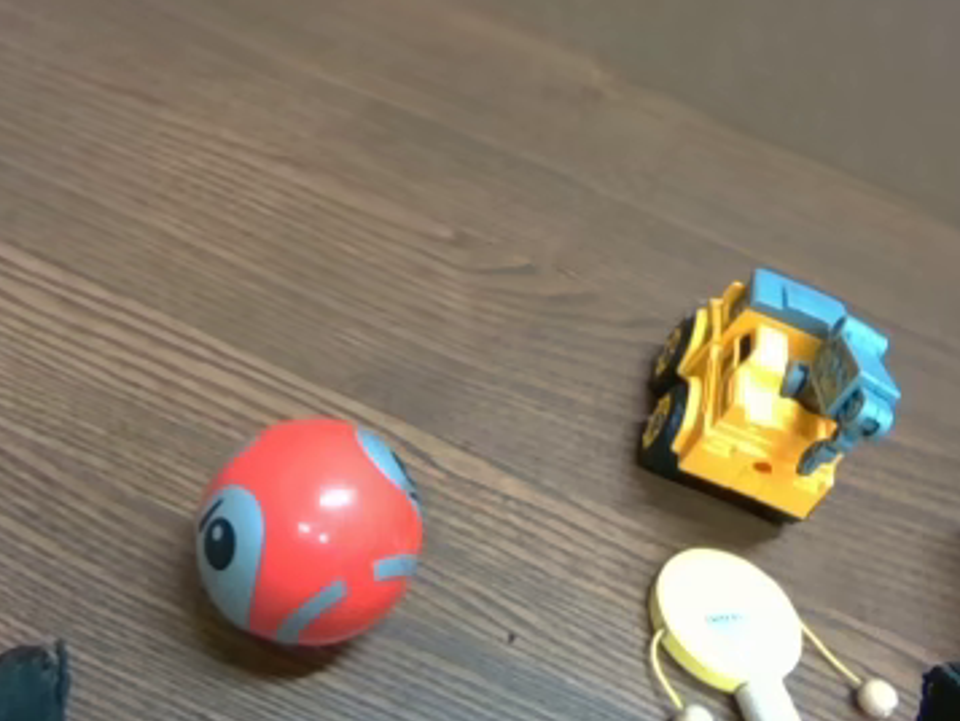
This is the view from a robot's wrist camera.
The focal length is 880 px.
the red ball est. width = 56 millimeters
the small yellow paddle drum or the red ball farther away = the small yellow paddle drum
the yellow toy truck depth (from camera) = 292 millimeters
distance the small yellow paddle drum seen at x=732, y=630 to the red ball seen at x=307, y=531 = 147 millimeters
